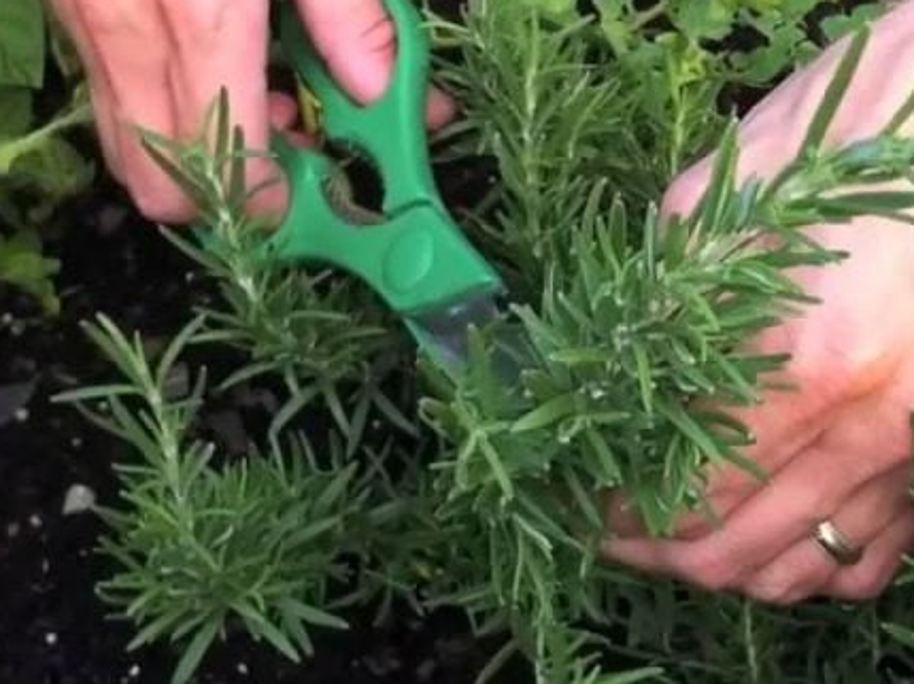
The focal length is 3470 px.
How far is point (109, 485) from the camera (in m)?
1.05
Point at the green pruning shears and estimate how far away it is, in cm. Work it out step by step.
Pixel: (404, 207)
Opposite edges: (283, 5), (449, 364)
Span in the image = √((449 - 283)² + (364 - 5)²) = 396 px
Physical span ≈ 10.2 cm
Distance from the camera = focal length · physical span / span in the image = 3470 · 10.2 / 396 = 89.4 cm
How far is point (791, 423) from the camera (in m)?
0.85
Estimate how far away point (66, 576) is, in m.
1.03
